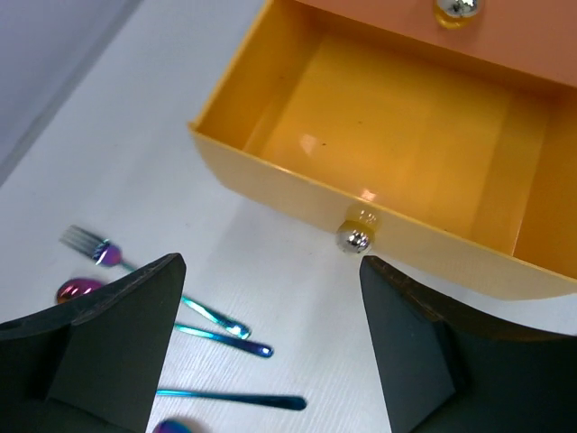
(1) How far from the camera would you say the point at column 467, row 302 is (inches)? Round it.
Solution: 13 inches
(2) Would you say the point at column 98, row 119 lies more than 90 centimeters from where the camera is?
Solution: No
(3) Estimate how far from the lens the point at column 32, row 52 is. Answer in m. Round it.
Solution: 0.39 meters
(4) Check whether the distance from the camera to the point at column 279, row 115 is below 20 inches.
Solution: Yes
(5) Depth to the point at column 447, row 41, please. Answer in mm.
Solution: 191 millimeters
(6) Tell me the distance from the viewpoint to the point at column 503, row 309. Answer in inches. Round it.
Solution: 12 inches
